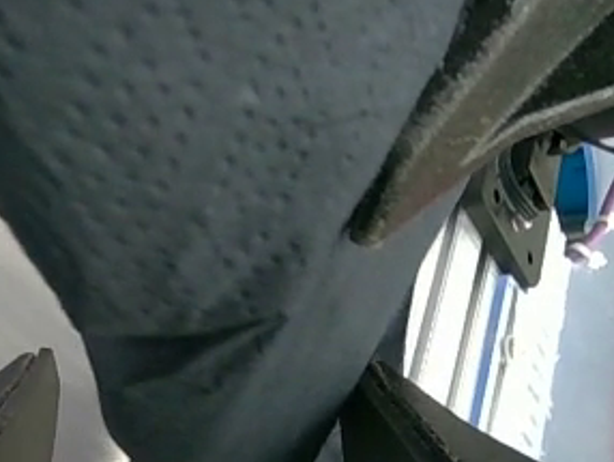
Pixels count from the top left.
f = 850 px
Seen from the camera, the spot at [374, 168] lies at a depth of 75 millimeters.
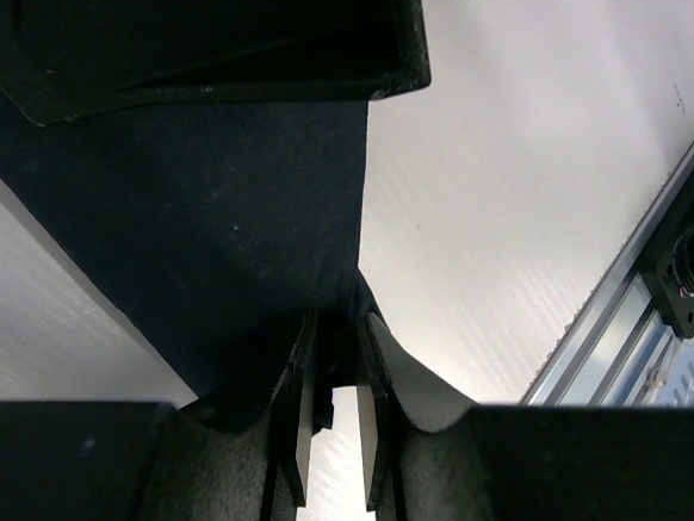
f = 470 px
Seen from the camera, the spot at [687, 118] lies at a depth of 279 millimeters.
